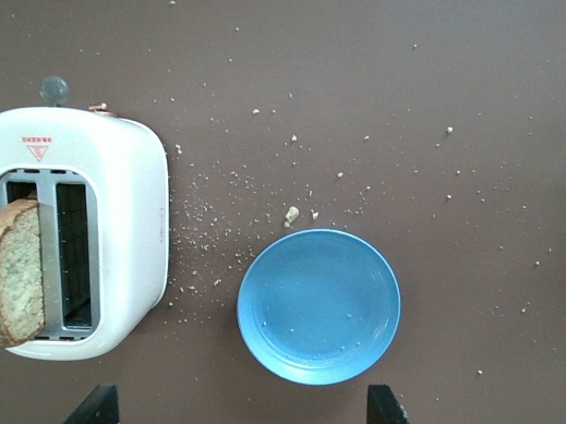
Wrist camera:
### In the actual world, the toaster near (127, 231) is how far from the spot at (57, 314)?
96 mm.

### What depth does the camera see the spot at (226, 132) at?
504 mm.

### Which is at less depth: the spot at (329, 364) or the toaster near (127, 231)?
The toaster near (127, 231).

